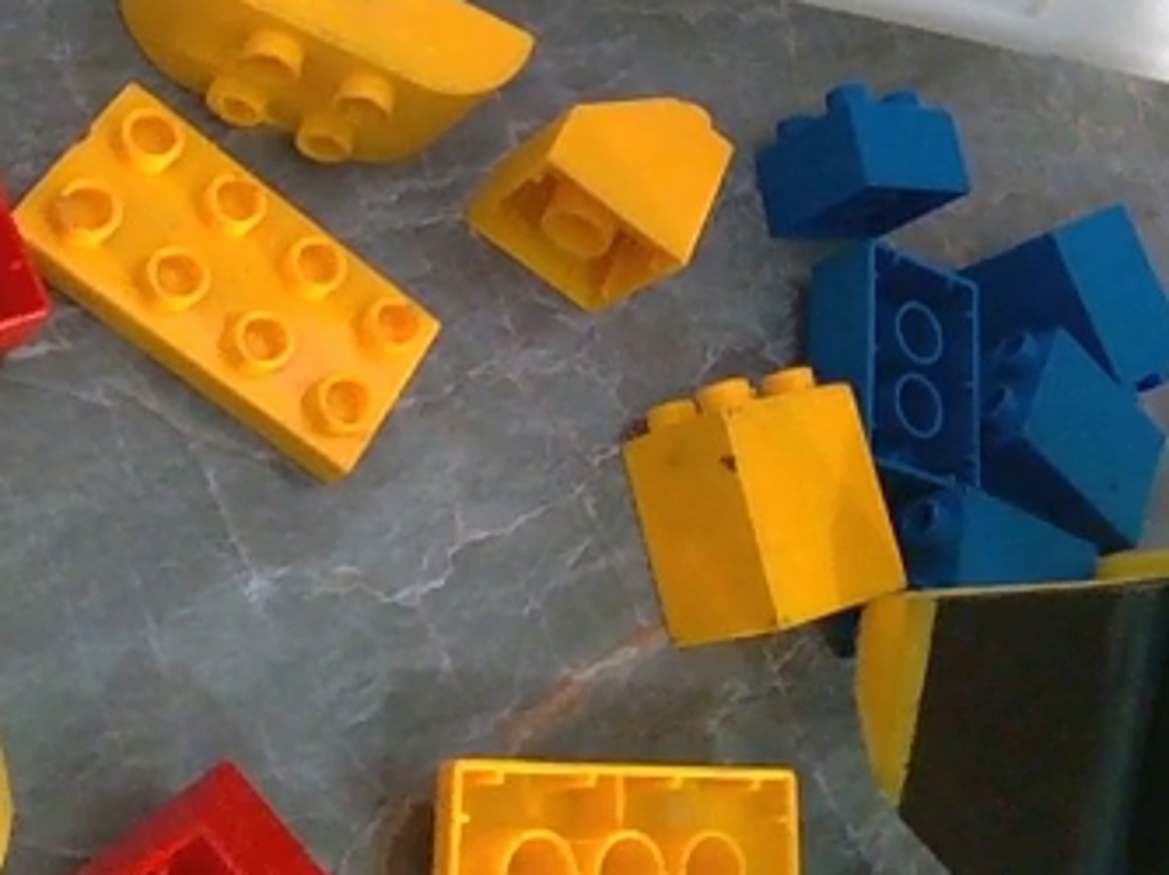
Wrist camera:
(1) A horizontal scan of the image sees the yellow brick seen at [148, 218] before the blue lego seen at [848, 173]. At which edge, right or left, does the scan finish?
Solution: right
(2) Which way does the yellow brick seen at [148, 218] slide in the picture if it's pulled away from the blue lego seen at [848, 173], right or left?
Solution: left
